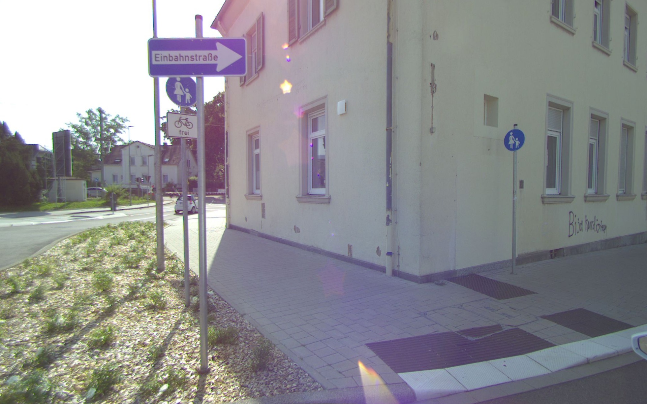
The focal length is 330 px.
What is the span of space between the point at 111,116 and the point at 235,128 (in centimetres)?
7962

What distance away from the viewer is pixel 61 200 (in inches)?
1223

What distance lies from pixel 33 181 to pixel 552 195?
125 feet

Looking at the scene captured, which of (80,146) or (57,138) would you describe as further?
(80,146)

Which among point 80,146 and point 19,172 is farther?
point 80,146

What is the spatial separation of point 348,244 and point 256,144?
6945 mm

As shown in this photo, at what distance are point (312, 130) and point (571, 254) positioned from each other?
7.41m

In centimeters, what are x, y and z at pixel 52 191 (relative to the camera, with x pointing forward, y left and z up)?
(3334, 2753, 128)

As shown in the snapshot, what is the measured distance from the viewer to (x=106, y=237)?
10.9 meters

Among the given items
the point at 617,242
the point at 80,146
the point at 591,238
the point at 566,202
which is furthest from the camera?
the point at 80,146

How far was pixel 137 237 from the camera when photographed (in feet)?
34.6

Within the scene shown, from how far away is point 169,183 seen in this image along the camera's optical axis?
197 ft

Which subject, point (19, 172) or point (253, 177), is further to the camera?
point (19, 172)

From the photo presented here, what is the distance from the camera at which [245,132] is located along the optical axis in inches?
486

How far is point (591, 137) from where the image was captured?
9.77 metres

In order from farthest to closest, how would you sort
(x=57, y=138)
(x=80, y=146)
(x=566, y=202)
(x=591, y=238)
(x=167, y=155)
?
(x=80, y=146) > (x=167, y=155) > (x=57, y=138) > (x=591, y=238) > (x=566, y=202)

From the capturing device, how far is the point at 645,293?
526 centimetres

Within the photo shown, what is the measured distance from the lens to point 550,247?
869 centimetres

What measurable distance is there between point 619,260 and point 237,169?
12.1 metres

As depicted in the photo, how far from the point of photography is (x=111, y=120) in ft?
238

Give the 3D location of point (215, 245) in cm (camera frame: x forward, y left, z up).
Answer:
(973, 325, -117)

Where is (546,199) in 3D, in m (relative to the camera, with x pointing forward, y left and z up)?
(8.03, -5.33, 0.11)

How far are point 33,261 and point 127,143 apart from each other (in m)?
66.3
